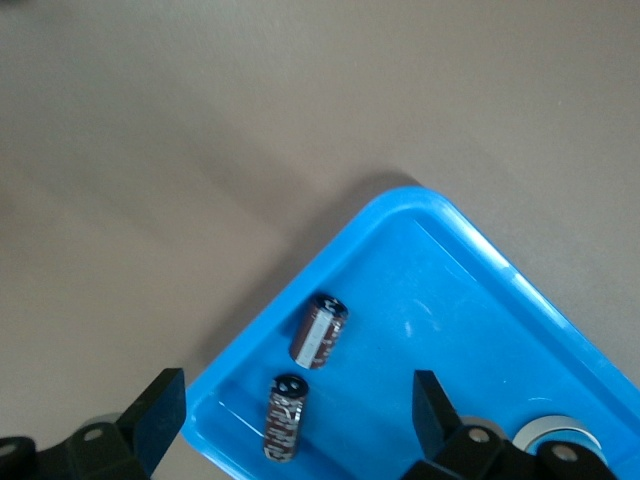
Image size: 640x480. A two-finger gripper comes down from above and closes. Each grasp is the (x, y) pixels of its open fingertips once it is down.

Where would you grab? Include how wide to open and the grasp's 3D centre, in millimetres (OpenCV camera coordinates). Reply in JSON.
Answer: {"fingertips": [[255, 404], [317, 415]], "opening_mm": 50, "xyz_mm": [-29, 133, 309]}

